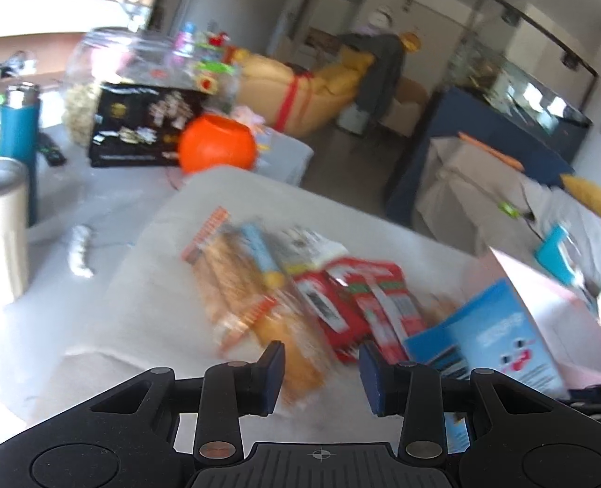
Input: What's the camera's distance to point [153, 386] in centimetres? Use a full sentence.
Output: In this image, the depth of point [153, 386] is roughly 8.1 cm.
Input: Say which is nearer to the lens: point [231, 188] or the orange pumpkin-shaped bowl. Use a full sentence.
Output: Point [231, 188] and the orange pumpkin-shaped bowl differ in depth, and the closer of them is point [231, 188].
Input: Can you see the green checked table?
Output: no
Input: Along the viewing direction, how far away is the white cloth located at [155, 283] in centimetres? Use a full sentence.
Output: The z-distance from the camera to the white cloth located at [155, 283] is 24.3 cm.
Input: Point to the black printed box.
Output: [137, 129]
